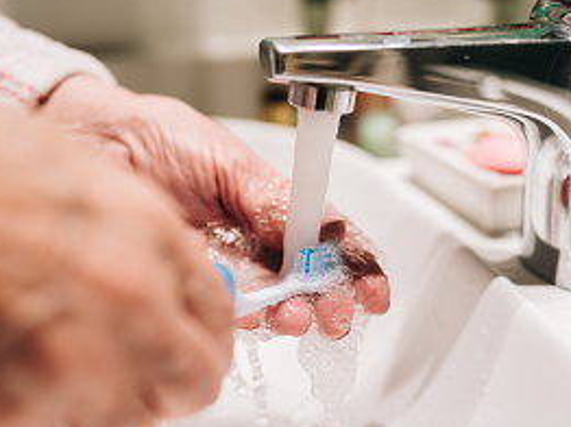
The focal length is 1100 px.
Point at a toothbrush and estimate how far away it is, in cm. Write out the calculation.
Pixel: (295, 284)
Endpoints: (234, 301), (341, 260)
Apparent size = √((341 - 234)² + (301 - 260)²) = 115 px
Physical size ≈ 6.0 cm
Depth = focal length · physical size / apparent size = 1100 · 6.0 / 115 = 57.4 cm
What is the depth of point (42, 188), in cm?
36.9
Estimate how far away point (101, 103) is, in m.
0.711
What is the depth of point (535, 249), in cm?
63.4
